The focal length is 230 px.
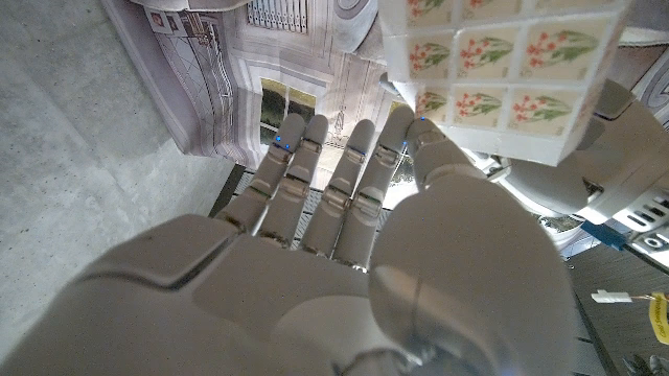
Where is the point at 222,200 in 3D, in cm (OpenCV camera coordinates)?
(-76.9, 2.2, 153.2)

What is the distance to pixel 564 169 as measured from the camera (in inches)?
5.95

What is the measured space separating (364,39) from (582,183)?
1.599ft

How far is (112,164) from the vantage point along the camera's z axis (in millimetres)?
724

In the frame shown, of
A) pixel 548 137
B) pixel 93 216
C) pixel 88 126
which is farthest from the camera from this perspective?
pixel 93 216

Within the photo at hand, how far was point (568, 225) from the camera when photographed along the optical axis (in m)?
0.759

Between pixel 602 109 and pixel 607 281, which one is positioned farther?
pixel 607 281

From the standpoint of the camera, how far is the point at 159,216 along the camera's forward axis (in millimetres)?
1004

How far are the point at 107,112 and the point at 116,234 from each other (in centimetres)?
38.5

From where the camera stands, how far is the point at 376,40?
1.670 ft

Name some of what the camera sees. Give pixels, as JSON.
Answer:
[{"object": "sheet", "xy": [502, 72]}]

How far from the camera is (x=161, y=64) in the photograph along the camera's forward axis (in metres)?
0.635

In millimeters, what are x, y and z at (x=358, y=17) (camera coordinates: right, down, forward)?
(40, -346, 485)

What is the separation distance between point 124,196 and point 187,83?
0.440 metres

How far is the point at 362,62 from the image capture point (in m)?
0.537

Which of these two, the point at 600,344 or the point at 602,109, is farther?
the point at 600,344

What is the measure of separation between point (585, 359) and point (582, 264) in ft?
1.955

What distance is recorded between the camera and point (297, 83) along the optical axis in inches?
23.69
